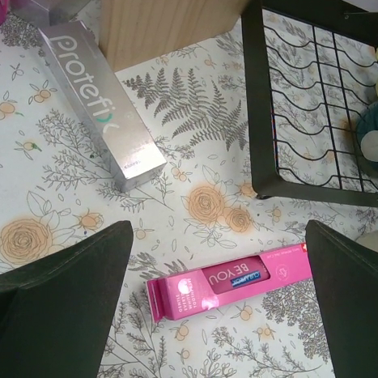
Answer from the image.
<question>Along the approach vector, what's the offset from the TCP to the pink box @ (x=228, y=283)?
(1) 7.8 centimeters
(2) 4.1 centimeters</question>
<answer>(2) 4.1 centimeters</answer>
